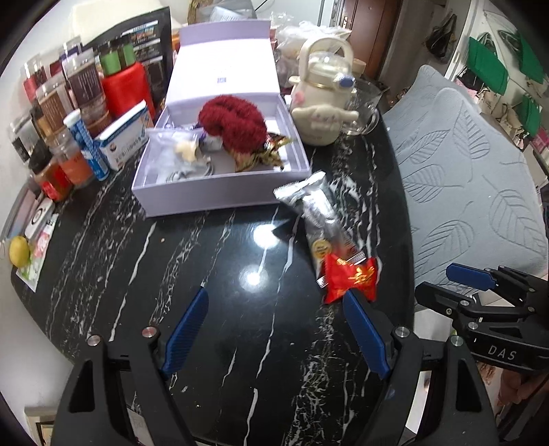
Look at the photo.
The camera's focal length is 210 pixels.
What's the camera's distance to the red fluffy scrunchie seen at (237,124)? Maybe 21.7 cm.
From the camera's point of view, is the cream teapot seen at (323,113) or the red snack packet seen at (350,278) farther away? the cream teapot
For this image, determine the depth of the long silver packet seen at (316,206). The long silver packet seen at (316,206) sits about 21.6 cm away.
Let me know the depth of the open lilac box seen at (220,192). Roughly 24.7 cm.
Can you tell if the black marble table seen at (172,274) is more than 50 cm away from the camera? (yes/no) No.
